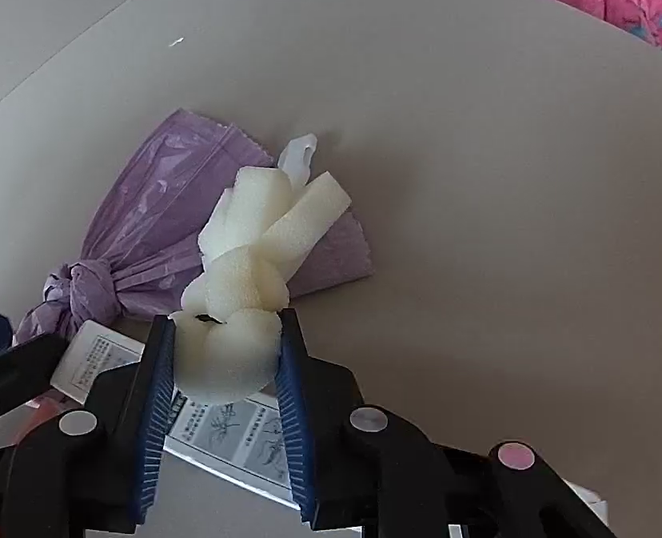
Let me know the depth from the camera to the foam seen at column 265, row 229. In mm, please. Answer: It's roughly 130 millimeters from the lens.
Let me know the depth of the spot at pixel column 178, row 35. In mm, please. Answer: It's roughly 258 millimeters from the lens.
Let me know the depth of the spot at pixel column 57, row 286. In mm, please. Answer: It's roughly 165 millimeters from the lens.
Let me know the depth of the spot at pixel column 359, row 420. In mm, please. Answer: It's roughly 83 millimeters from the lens.
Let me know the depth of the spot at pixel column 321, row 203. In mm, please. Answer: It's roughly 142 millimeters from the lens.
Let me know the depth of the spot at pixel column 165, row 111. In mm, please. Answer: It's roughly 226 millimeters from the lens.
